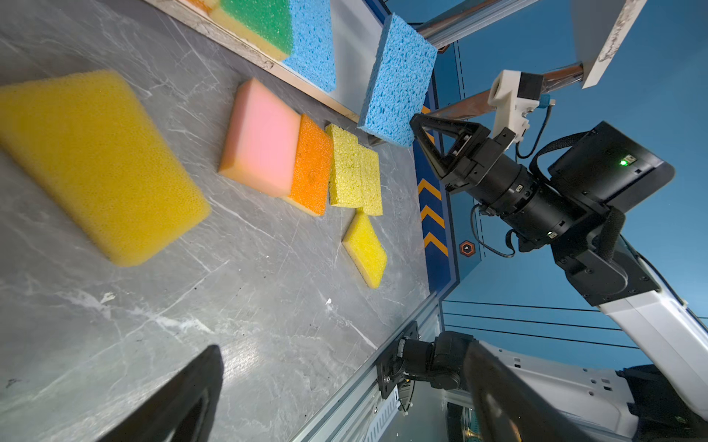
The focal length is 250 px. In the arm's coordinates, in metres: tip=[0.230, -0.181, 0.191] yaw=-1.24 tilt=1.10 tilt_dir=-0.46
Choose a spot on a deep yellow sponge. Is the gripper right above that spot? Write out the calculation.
Deep yellow sponge: at (79, 134)
Going straight down, the gripper lands at: (154, 316)
Offset right in the image ≈ -0.063 m
Offset up in the image ≈ 0.109 m
Image right, in the arm's axes = (cos(yaw), sin(yaw)) = (cos(-1.24), sin(-1.24)) = (0.325, -0.946)
Image up, in the arm's axes = (-sin(yaw), cos(yaw)) = (0.946, 0.325)
Move = offset right × image right + offset up × image up = -0.063 × (0.325, -0.946) + 0.109 × (0.946, 0.325) = (0.083, 0.095) m
Target = tip + move = (0.230, -0.181) + (0.083, 0.095) = (0.313, -0.086) m
Distance to move = √(0.083² + 0.095²) = 0.126 m
Lined up (within 0.02 m)? 0.126 ≥ 0.02, so no
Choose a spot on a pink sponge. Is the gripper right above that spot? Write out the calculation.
Pink sponge: at (264, 129)
Going straight down, the gripper lands at: (154, 316)
Offset right in the image ≈ 0.064 m
Offset up in the image ≈ 0.170 m
Image right, in the arm's axes = (cos(yaw), sin(yaw)) = (cos(-1.24), sin(-1.24)) = (0.325, -0.946)
Image up, in the arm's axes = (-sin(yaw), cos(yaw)) = (0.946, 0.325)
Move = offset right × image right + offset up × image up = 0.064 × (0.325, -0.946) + 0.170 × (0.946, 0.325) = (0.182, -0.005) m
Target = tip + move = (0.230, -0.181) + (0.182, -0.005) = (0.412, -0.186) m
Distance to move = √(0.182² + (-0.005)²) = 0.182 m
Lined up (within 0.02 m)? 0.182 ≥ 0.02, so no
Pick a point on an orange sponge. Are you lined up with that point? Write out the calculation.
Orange sponge: at (315, 148)
Going straight down, the gripper lands at: (154, 316)
Offset right in the image ≈ 0.153 m
Offset up in the image ≈ 0.188 m
Image right, in the arm's axes = (cos(yaw), sin(yaw)) = (cos(-1.24), sin(-1.24)) = (0.325, -0.946)
Image up, in the arm's axes = (-sin(yaw), cos(yaw)) = (0.946, 0.325)
Move = offset right × image right + offset up × image up = 0.153 × (0.325, -0.946) + 0.188 × (0.946, 0.325) = (0.228, -0.084) m
Target = tip + move = (0.230, -0.181) + (0.228, -0.084) = (0.458, -0.265) m
Distance to move = √(0.228² + (-0.084)²) = 0.243 m
Lined up (within 0.02 m)? 0.243 ≥ 0.02, so no
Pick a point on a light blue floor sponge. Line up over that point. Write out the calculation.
Light blue floor sponge: at (402, 72)
Going straight down, the gripper lands at: (154, 316)
Offset right in the image ≈ 0.162 m
Offset up in the image ≈ 0.246 m
Image right, in the arm's axes = (cos(yaw), sin(yaw)) = (cos(-1.24), sin(-1.24)) = (0.325, -0.946)
Image up, in the arm's axes = (-sin(yaw), cos(yaw)) = (0.946, 0.325)
Move = offset right × image right + offset up × image up = 0.162 × (0.325, -0.946) + 0.246 × (0.946, 0.325) = (0.285, -0.073) m
Target = tip + move = (0.230, -0.181) + (0.285, -0.073) = (0.515, -0.254) m
Distance to move = √(0.285² + (-0.073)²) = 0.294 m
Lined up before moving (within 0.02 m)? 0.294 ≥ 0.02, so no
